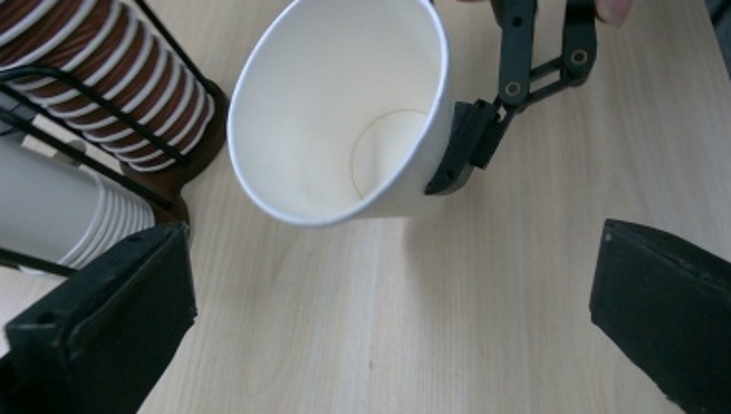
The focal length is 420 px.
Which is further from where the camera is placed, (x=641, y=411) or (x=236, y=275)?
(x=236, y=275)

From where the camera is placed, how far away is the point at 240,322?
26.0 cm

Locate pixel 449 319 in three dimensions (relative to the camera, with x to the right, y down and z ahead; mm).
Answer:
(45, 59, 222)

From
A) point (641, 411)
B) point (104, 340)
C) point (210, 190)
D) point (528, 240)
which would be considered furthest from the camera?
point (210, 190)

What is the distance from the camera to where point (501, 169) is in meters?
0.248

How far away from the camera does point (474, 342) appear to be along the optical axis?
0.213 m

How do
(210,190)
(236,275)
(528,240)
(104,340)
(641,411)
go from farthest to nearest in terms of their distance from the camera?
(210,190), (236,275), (528,240), (641,411), (104,340)

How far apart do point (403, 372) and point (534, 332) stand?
0.226ft

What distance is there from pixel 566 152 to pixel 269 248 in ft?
0.632

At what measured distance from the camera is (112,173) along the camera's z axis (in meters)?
0.261

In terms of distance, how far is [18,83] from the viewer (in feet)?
0.787

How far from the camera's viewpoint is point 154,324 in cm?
7.4

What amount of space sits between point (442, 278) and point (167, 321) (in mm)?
174

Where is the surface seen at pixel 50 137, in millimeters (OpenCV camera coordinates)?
(-176, -39, 228)

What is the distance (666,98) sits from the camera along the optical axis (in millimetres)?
235

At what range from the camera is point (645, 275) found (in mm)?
74

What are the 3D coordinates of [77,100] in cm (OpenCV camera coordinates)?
(-17.8, -6.6, 25.3)

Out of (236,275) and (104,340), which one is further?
(236,275)

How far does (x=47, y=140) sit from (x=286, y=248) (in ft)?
0.485

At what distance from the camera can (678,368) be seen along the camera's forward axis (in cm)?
6.8

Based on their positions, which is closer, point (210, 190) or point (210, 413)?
point (210, 413)

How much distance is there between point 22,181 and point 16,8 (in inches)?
3.50

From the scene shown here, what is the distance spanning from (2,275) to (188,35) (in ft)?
0.909
